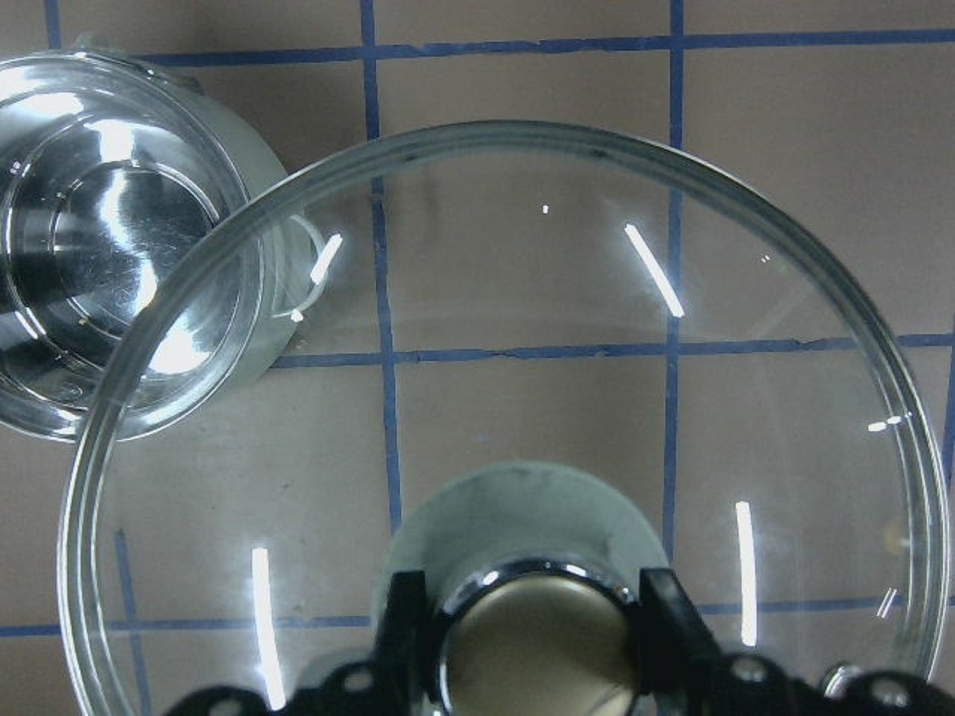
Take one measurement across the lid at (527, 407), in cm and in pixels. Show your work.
Physical span ≈ 21.9 cm
Edges: (85, 429), (912, 389)
Apparent span = sqrt((912 - 85)^2 + (429 - 389)^2) = 828 px
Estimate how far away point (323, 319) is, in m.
0.565
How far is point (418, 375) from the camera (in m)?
0.574
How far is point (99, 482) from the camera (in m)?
0.180
